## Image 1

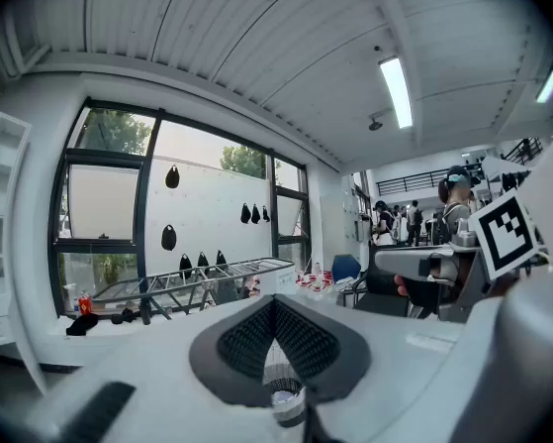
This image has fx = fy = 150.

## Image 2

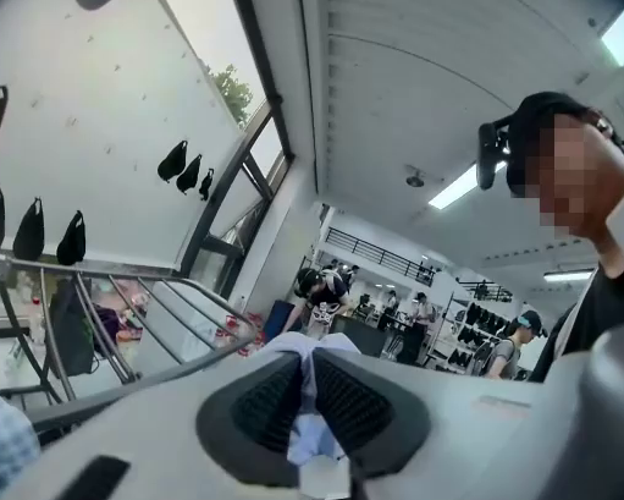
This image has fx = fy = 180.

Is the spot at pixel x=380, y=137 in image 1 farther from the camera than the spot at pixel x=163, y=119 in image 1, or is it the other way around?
the spot at pixel x=380, y=137 in image 1
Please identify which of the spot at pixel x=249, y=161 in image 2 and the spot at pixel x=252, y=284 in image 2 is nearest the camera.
the spot at pixel x=249, y=161 in image 2
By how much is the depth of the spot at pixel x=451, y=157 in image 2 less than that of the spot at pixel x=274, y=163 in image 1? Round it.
74 cm
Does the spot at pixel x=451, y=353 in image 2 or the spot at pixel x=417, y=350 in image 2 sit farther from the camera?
the spot at pixel x=417, y=350 in image 2
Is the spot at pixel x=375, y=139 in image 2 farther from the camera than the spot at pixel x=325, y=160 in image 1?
no
